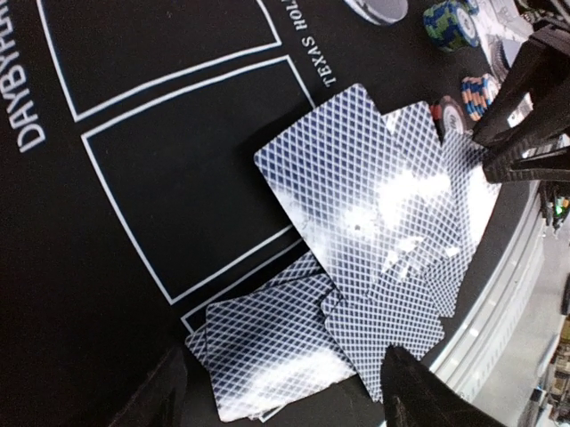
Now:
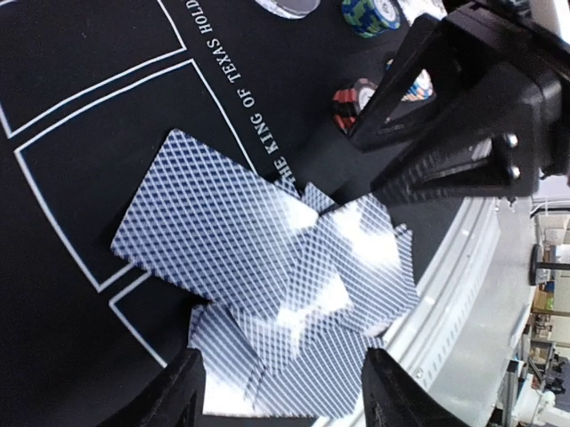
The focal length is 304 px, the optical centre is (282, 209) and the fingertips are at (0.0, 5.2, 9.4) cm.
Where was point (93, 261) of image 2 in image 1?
[168, 273]
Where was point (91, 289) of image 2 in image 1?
[164, 301]
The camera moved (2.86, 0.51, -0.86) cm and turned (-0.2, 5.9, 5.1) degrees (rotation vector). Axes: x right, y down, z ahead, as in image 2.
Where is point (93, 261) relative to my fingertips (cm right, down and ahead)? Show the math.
In image 1: (168, 273)
Lens distortion: too large to triangulate
Depth by eye ≈ 10.9 cm
Right of the camera ≈ -7.9 cm
Down from the camera ≈ 2.1 cm
Offset = (right, down, depth) - fingertips = (-7.9, 2.1, 10.9) - (0.0, 5.2, 9.4) = (-7.9, -3.1, 1.5) cm
Between the fingers? no
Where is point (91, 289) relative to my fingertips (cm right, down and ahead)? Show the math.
In image 1: (164, 301)
Lens distortion: too large to triangulate
Depth by eye ≈ 10.8 cm
Right of the camera ≈ -8.1 cm
Down from the camera ≈ 3.4 cm
Offset = (right, down, depth) - fingertips = (-8.1, 3.4, 10.8) - (0.0, 5.2, 9.4) = (-8.1, -1.8, 1.4) cm
Between the fingers? no
